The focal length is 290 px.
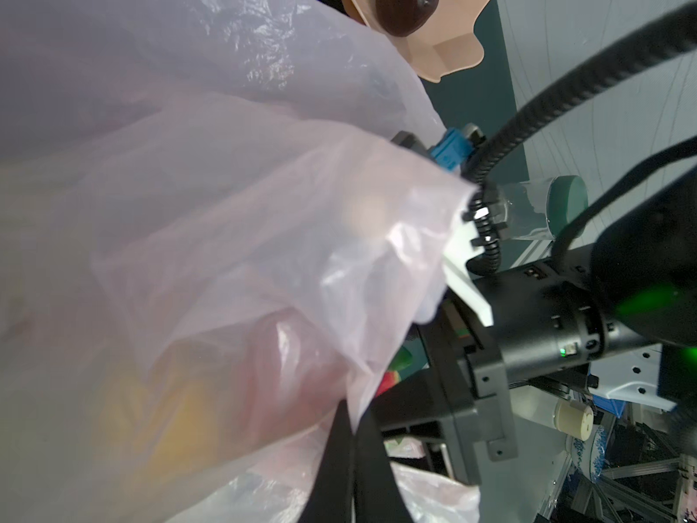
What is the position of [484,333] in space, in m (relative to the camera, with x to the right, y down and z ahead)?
(0.068, 0.033, 0.147)

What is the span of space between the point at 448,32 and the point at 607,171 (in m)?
0.379

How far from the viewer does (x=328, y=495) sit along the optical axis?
0.064 m

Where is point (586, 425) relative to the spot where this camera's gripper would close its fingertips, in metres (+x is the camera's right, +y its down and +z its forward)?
(0.357, 0.181, 0.344)

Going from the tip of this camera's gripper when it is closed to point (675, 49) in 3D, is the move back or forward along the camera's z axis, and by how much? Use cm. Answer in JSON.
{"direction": "back", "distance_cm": 4.6}

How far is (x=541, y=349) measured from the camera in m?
0.154

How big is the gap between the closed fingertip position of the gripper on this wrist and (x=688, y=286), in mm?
135

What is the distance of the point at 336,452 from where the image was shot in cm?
7.4

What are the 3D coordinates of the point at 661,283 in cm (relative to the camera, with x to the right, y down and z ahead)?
(12.8, 0.8, 11.8)

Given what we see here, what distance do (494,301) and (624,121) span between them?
0.510 meters

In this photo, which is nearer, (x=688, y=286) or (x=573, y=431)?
(x=688, y=286)

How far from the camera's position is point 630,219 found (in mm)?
136

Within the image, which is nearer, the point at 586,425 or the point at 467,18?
the point at 467,18

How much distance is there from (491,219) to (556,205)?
1.021ft

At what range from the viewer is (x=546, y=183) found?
40.5cm

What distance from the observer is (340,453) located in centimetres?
7.4

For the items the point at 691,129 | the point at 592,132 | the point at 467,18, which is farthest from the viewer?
the point at 592,132

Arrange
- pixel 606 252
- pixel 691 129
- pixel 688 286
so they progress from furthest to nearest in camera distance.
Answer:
pixel 691 129 > pixel 606 252 > pixel 688 286

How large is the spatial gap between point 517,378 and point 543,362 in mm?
15

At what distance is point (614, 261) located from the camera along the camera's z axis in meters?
0.140

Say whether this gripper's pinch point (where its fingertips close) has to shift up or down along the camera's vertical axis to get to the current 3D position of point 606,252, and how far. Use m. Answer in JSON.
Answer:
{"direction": "up", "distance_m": 0.053}

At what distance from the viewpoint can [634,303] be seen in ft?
0.423

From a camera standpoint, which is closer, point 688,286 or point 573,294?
point 688,286

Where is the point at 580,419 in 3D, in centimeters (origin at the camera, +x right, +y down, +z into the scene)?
(34.6, 21.9, 43.5)

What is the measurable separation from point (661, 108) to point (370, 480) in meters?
0.631

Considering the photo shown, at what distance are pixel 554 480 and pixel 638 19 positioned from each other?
858 mm

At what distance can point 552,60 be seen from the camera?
0.474 metres
